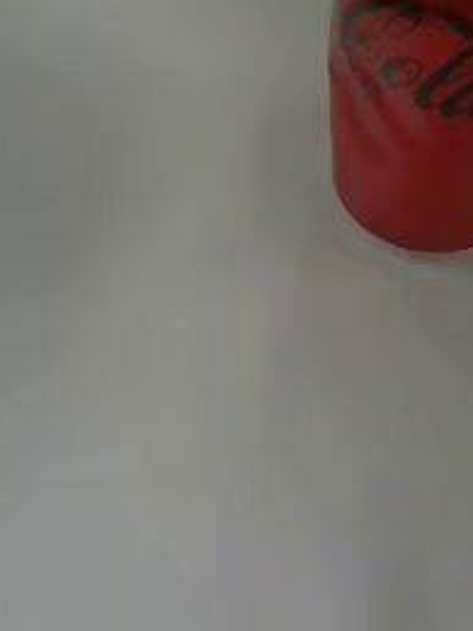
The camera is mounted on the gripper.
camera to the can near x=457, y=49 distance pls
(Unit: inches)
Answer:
Roughly 8.6 in.
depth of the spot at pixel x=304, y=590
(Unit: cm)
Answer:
Roughly 26.4 cm.
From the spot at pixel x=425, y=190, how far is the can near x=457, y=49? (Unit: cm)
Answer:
Roughly 6.2 cm.
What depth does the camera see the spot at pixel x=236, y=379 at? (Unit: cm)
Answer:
Roughly 29.3 cm.
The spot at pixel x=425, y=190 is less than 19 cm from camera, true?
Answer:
No.
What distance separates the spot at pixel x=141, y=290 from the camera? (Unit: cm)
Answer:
Roughly 30.9 cm.
